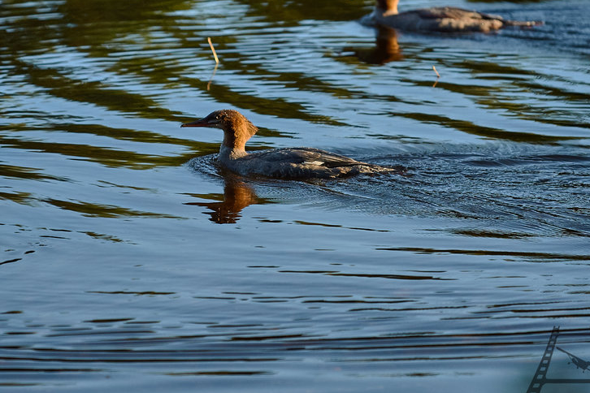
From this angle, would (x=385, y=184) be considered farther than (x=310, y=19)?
No

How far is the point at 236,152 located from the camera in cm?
1154

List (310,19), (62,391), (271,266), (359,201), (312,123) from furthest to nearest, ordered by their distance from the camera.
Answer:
(310,19), (312,123), (359,201), (271,266), (62,391)

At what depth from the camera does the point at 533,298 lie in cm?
720

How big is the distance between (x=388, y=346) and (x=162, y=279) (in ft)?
6.99

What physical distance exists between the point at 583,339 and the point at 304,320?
1899mm

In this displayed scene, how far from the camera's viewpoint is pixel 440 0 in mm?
21401

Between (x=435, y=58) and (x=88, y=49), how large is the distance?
612cm

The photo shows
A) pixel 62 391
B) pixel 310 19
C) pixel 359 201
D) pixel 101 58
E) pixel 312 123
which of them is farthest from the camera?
pixel 310 19

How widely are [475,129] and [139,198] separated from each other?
14.7 ft

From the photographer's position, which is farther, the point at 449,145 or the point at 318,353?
the point at 449,145

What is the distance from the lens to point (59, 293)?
7528 millimetres

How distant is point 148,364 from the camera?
251 inches

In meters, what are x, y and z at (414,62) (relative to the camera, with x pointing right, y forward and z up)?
(2.00, 16.53, 2.24)

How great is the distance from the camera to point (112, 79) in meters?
15.3

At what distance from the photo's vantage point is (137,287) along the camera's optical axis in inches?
301

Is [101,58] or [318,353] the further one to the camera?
[101,58]

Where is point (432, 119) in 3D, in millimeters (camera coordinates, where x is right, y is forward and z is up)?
(1787, 12784, 996)

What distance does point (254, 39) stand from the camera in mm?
17873

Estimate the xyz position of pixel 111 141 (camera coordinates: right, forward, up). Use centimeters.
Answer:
(-230, 1225, 69)

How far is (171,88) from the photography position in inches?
583

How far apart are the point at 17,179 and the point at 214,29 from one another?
859cm

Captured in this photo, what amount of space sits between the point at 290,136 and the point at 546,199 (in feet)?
13.0
